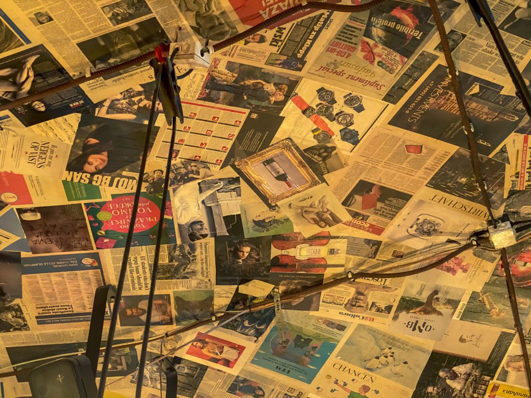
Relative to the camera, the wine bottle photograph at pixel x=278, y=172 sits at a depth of 5.3 ft.
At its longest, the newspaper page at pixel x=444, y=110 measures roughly 1.0 ft.
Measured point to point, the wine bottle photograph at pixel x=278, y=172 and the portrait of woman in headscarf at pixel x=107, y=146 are 1.4 ft apart.
